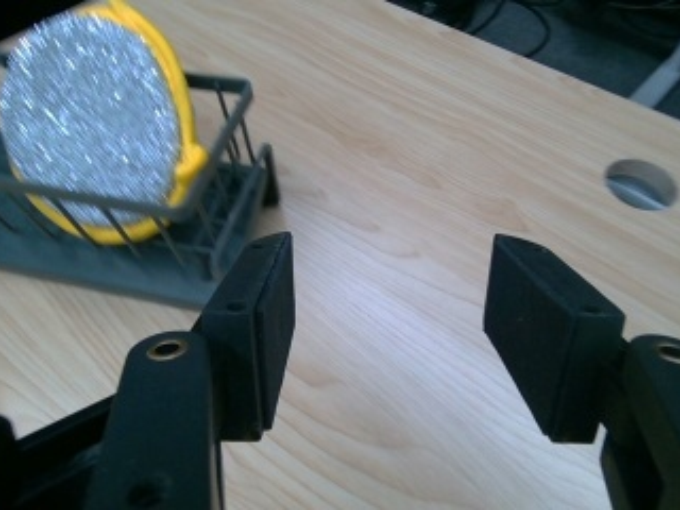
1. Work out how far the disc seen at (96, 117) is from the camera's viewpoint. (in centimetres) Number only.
23.6
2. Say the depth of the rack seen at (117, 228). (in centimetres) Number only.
23.2
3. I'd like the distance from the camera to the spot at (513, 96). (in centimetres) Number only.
38.5
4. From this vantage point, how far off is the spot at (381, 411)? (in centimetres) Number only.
24.8
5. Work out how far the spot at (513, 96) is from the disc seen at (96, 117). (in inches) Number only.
12.4
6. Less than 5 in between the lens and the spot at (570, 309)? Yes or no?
Yes
